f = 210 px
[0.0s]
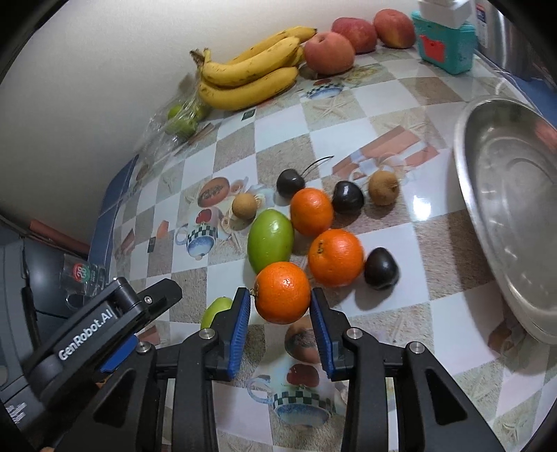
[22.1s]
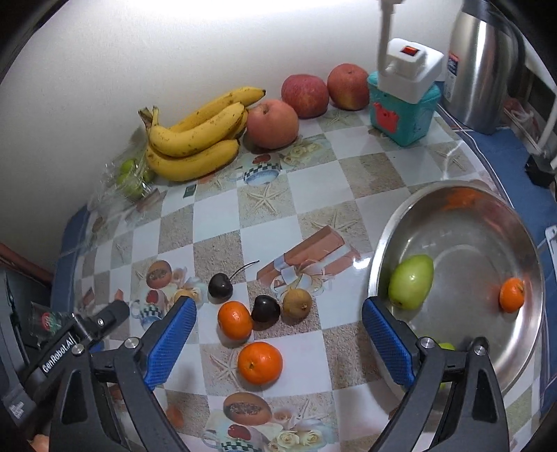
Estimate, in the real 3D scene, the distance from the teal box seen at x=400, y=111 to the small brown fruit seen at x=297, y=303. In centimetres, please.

24.3 centimetres

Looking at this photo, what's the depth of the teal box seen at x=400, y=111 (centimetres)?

18.8 centimetres

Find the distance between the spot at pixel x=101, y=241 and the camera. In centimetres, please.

33.4 centimetres

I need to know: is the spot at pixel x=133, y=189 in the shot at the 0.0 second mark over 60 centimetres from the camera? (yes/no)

no

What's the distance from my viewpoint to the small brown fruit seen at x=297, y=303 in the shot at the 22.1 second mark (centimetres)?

17.6 centimetres

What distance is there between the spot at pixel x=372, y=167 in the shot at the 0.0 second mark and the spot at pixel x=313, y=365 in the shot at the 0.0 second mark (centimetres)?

17.3 centimetres

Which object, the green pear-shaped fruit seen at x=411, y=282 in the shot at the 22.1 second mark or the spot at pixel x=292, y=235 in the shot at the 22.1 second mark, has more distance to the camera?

the spot at pixel x=292, y=235 in the shot at the 22.1 second mark

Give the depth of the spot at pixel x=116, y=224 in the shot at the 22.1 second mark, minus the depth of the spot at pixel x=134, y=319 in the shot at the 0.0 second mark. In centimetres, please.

26.5 centimetres

